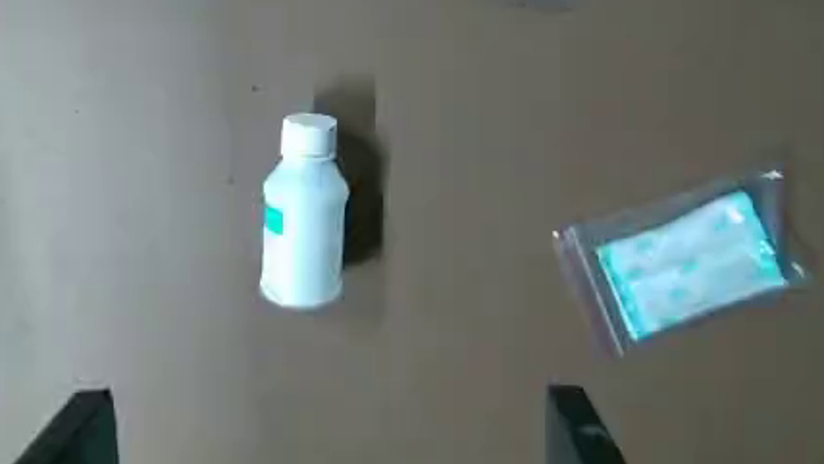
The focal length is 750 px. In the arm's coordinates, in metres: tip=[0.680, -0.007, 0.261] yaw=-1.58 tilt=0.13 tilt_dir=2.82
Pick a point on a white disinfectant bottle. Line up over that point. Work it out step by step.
White disinfectant bottle: at (305, 189)
Spot straight below the gripper: (382, 122)
Error right in the picture ≈ -0.037 m
Error up in the picture ≈ -0.025 m
Picture right, in the arm's axes = (cos(yaw), sin(yaw)) = (cos(-1.58), sin(-1.58)) = (-0.009, -1.000)
Picture up, in the arm's axes = (-sin(yaw), cos(yaw)) = (1.000, -0.009)
Move = error right × picture right + error up × picture up = -0.037 × (-0.009, -1.000) + (-0.025) × (1.000, -0.009) = (-0.025, 0.037) m
Goal = tip + move = (0.680, -0.007) + (-0.025, 0.037) = (0.655, 0.030) m
Length of the move = √((-0.025)² + 0.037²) = 0.045 m
Lined up already (within 0.02 m)? 0.045 ≥ 0.02, so no
